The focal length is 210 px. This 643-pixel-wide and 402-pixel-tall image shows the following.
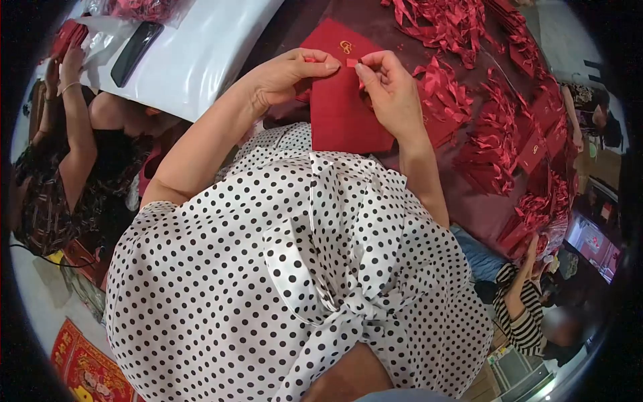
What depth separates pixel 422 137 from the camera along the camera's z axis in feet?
0.702

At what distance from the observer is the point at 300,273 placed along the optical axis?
0.101 metres

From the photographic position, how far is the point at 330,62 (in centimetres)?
21.5

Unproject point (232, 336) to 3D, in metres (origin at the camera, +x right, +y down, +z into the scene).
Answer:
(-0.052, 0.079, 0.092)

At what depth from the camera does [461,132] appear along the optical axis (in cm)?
42.5

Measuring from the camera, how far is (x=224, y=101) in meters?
0.209

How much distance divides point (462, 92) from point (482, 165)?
0.597 feet

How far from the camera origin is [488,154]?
1.154 ft

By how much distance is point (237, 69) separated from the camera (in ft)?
0.948

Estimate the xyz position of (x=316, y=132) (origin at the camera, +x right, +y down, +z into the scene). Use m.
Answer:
(-0.007, -0.094, 0.273)

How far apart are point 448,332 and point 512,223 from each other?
784 mm

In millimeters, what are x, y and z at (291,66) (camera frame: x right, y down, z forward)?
(-35, -153, 198)

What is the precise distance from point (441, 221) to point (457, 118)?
0.785 feet

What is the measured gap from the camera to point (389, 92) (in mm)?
208

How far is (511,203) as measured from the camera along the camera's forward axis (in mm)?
529
